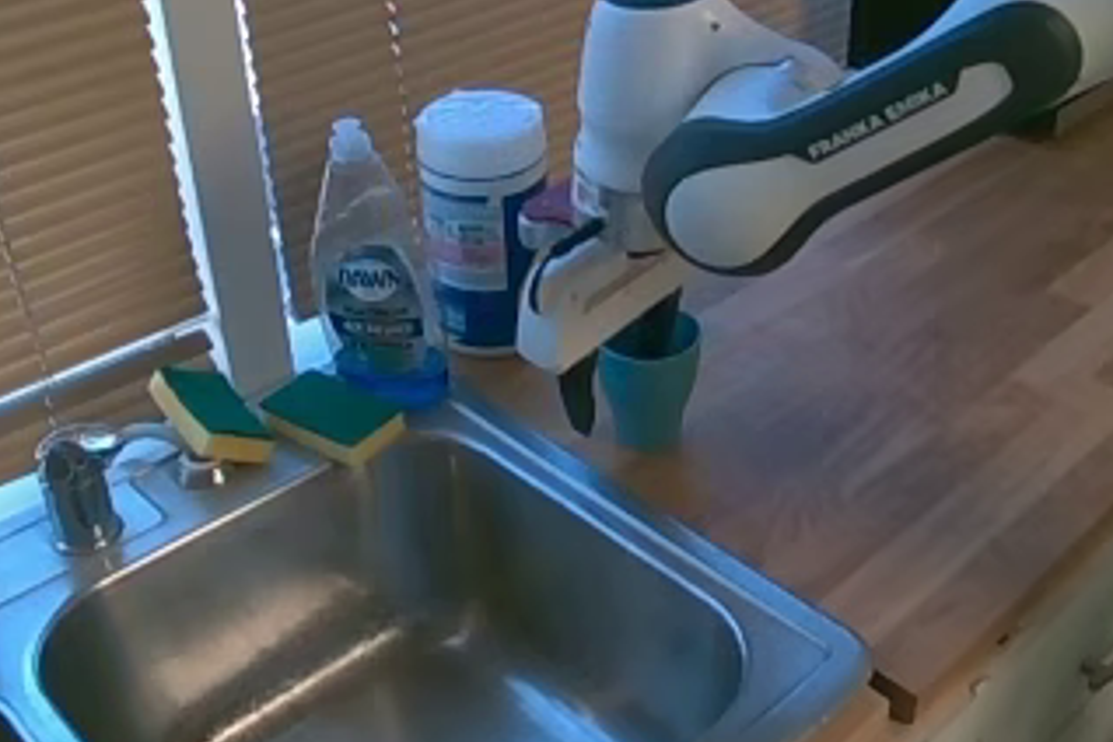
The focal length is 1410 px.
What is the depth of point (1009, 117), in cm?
73.5
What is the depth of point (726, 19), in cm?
86.4
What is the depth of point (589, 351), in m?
0.996
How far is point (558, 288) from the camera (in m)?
0.922
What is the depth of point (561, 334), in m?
0.938
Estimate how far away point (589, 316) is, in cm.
95.9
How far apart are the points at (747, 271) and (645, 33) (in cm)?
15.9
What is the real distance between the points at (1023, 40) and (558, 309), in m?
0.351
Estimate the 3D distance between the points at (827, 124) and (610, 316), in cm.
27.4
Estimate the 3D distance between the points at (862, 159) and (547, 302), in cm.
25.4
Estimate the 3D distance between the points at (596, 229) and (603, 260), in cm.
2.2
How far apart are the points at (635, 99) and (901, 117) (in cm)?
19.1
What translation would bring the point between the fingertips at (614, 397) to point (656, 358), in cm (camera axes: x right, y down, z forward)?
3.3, -2.9, 0.8
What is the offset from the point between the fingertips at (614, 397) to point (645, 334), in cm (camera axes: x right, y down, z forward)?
2.4, -4.8, 0.4
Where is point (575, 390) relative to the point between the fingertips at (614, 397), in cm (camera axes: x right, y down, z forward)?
-2.9, -1.1, -6.4
